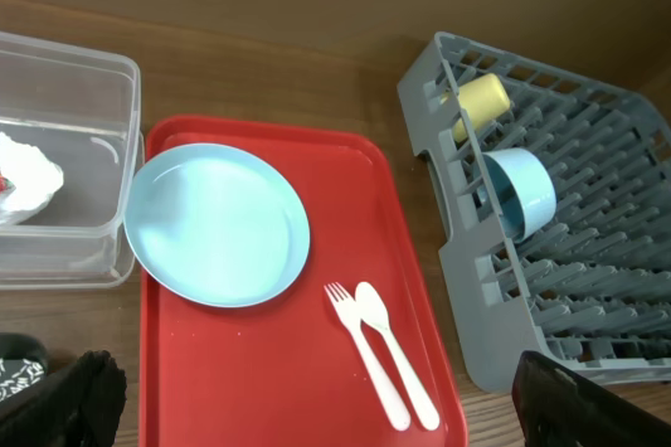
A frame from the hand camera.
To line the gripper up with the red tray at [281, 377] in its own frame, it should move 1.3 in left and 8.6 in down.
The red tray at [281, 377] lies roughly 11.9 in from the fingertips.
